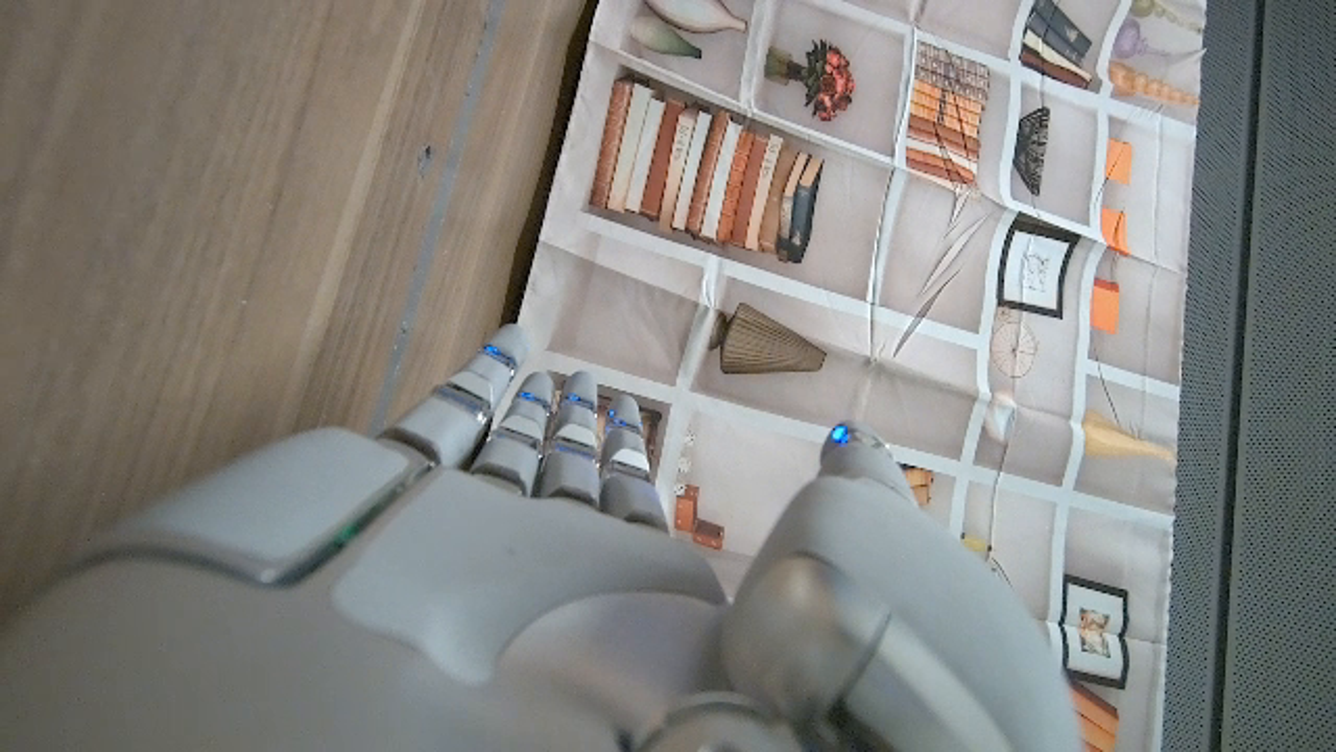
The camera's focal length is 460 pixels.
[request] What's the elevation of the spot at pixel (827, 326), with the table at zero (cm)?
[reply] 35.0
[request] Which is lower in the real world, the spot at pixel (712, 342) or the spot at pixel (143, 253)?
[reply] spot at pixel (143, 253)
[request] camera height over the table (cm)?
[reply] 11.4
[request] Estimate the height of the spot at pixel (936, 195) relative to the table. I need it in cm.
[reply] 45.7
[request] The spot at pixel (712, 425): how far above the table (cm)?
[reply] 24.7
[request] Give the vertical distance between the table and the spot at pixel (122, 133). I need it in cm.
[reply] 0.0
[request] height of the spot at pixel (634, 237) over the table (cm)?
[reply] 11.4
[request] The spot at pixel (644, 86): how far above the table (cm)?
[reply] 8.6
